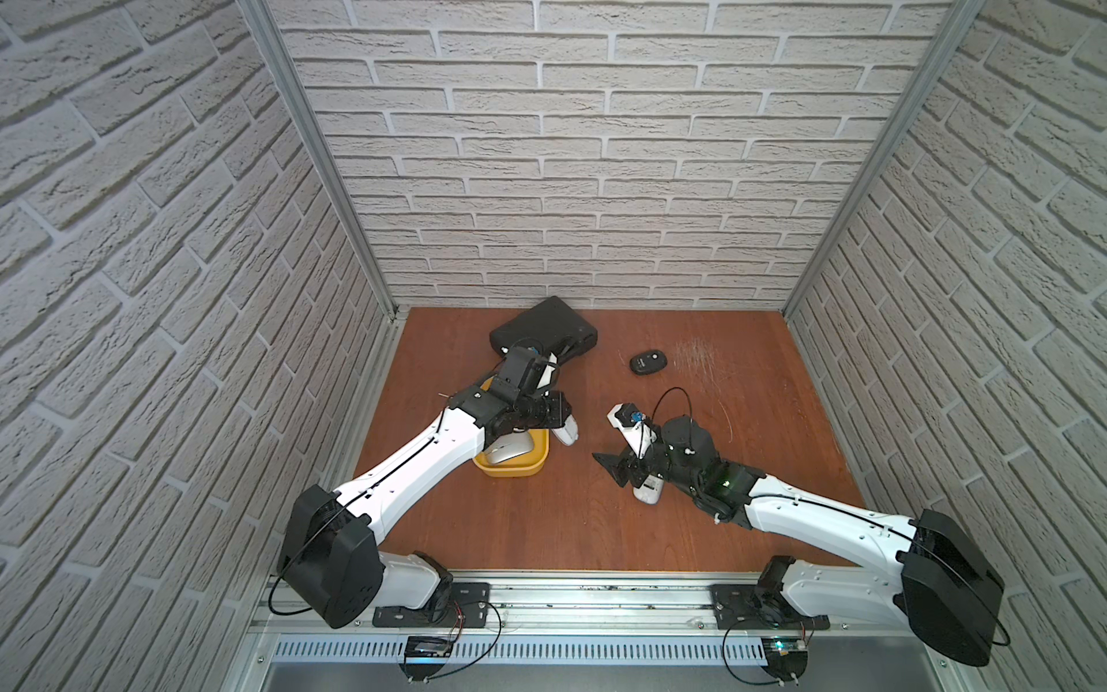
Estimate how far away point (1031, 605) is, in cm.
61.1
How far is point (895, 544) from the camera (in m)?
0.449
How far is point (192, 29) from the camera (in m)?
0.600
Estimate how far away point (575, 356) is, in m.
1.094
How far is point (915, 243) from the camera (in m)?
0.810
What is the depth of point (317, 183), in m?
0.917
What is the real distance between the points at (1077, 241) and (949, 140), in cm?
30.1
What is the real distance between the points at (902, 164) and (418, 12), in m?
0.974
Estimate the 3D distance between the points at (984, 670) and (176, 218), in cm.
142.0
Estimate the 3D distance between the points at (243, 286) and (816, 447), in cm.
119.0
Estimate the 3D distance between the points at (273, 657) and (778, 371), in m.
1.222
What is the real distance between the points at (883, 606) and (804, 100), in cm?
87.3
